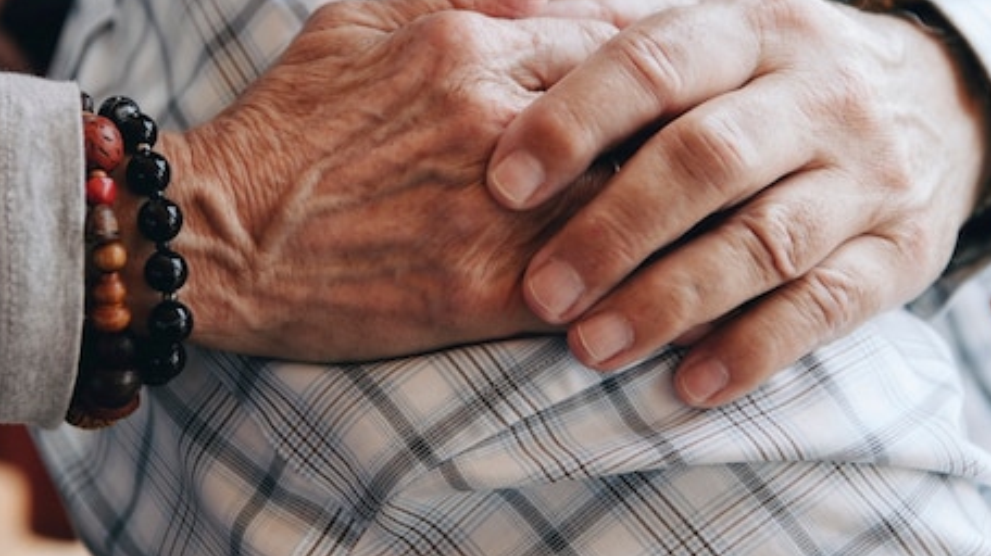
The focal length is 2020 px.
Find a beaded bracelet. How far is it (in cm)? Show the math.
Pixel: (107, 263)
Edge pixels: (124, 98), (124, 415)
Apparent span = 415 - 98 = 317 px
True span: about 7.2 cm
Depth = focal length * true span / apparent span = 2020 * 7.2 / 317 = 45.9 cm
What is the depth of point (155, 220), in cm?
46.0
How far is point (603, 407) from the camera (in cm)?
47.5
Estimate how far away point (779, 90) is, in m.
0.493
